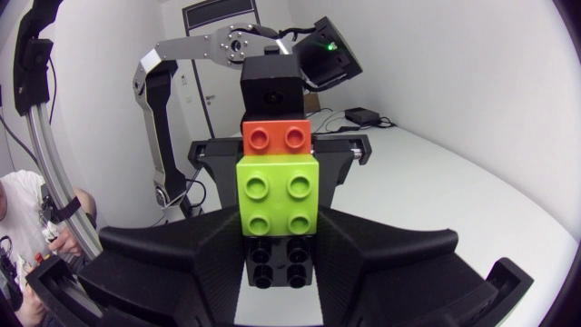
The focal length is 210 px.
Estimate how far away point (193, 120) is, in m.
2.800
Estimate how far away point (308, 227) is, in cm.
8.5
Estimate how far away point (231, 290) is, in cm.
6.5
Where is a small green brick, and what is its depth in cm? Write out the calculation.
Position in the image: (277, 178)
Opposite edges: (238, 196), (317, 194)
Span in the image = sqrt((317 - 238)^2 + (196 - 194)^2) = 79 px
True span: about 3.4 cm
Distance from the camera = focal length * true span / span in the image = 210 * 3.4 / 79 = 9.0 cm
